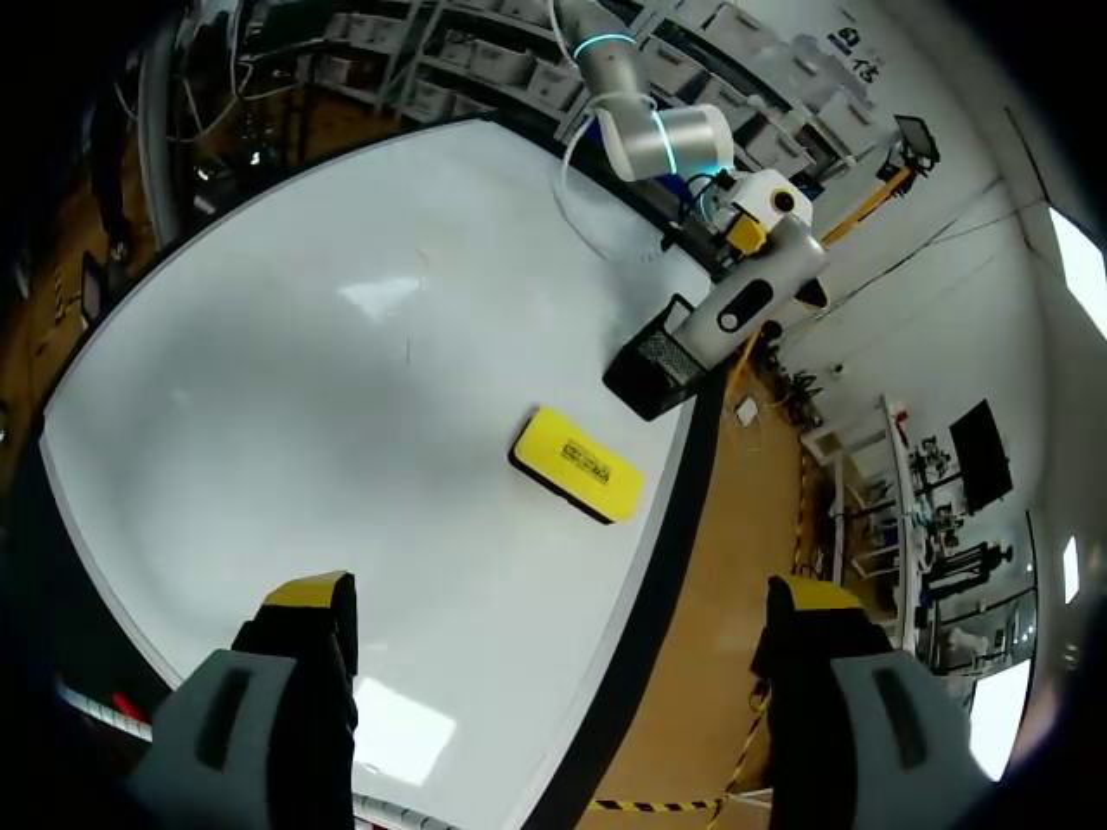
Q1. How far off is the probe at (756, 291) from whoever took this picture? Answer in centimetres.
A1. 23.6 centimetres

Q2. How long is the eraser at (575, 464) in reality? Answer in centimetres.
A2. 11.3 centimetres

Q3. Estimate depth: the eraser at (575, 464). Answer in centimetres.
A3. 28.6 centimetres

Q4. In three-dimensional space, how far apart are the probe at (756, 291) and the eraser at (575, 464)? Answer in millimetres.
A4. 197 millimetres

